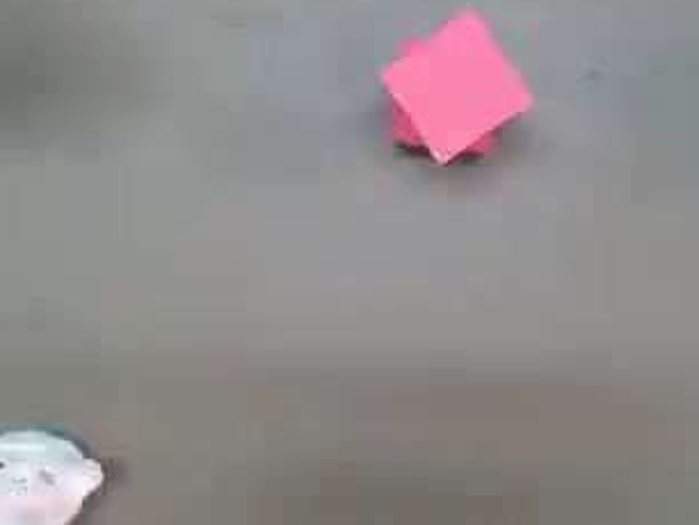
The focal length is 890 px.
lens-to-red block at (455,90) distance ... 47 cm
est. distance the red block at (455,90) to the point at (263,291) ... 21 cm
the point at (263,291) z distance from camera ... 61 cm
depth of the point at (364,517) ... 62 cm
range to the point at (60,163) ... 61 cm
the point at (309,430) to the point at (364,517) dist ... 7 cm
